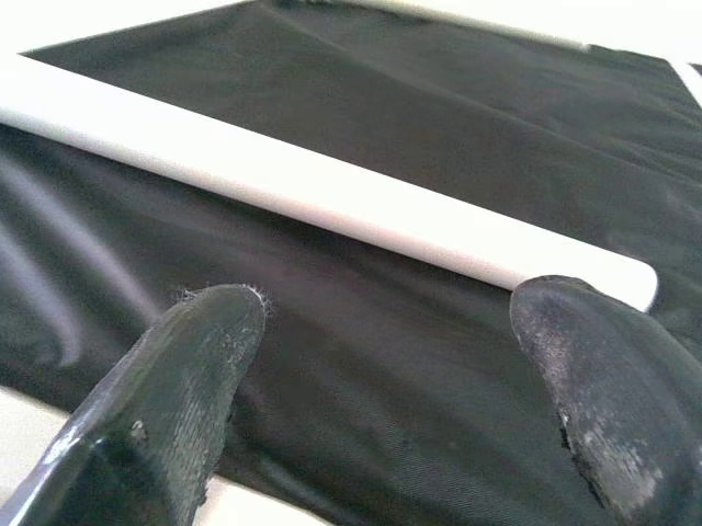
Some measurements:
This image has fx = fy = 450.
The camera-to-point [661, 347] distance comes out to 6.5 centimeters.
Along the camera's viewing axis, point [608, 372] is 6.8 centimeters out.
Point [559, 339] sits 8.1 centimeters from the camera.
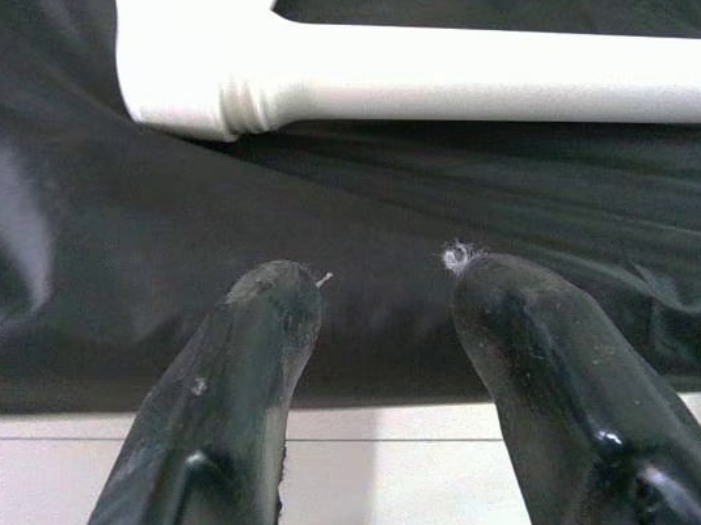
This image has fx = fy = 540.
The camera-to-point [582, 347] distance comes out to 6.4 centimeters.
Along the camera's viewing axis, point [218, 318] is 7.4 centimeters out.
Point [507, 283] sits 8.0 centimeters from the camera.
